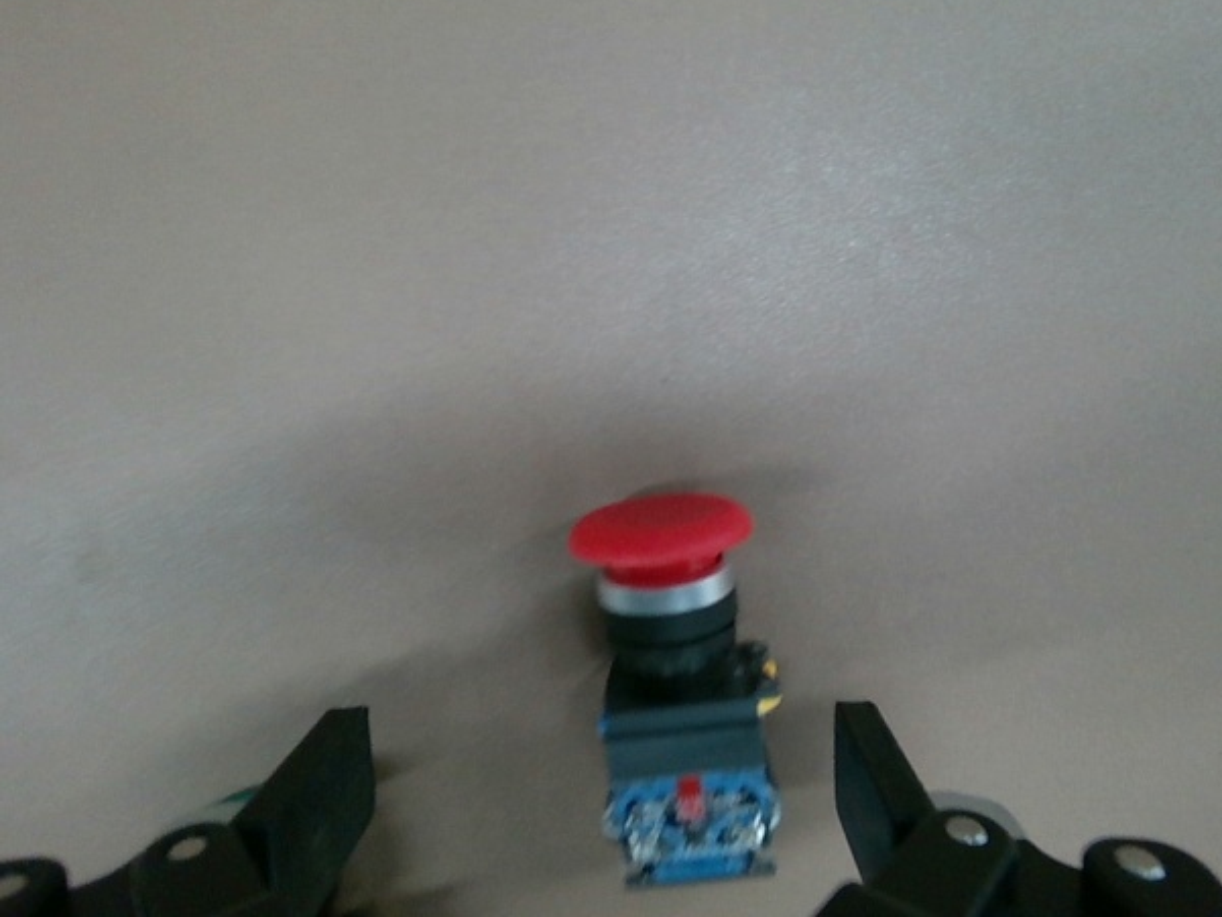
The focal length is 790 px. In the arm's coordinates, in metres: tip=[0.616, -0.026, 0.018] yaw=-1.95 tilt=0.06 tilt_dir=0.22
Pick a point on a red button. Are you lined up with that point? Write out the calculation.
Red button: pixel (684, 724)
Going straight down, the gripper lands at: (605, 710)
Offset right in the image ≈ 0.016 m
Offset up in the image ≈ -0.003 m
Image right, in the arm's axes = (cos(yaw), sin(yaw)) = (cos(-1.95), sin(-1.95)) = (-0.370, -0.929)
Image up, in the arm's axes = (-sin(yaw), cos(yaw)) = (0.929, -0.370)
Move = offset right × image right + offset up × image up = 0.016 × (-0.370, -0.929) + (-0.003) × (0.929, -0.370) = (-0.009, -0.014) m
Target = tip + move = (0.616, -0.026) + (-0.009, -0.014) = (0.607, -0.040) m
Length of the move = √((-0.009)² + (-0.014)²) = 0.017 m
Lined up (within 0.02 m)? 0.017 < 0.02, so yes
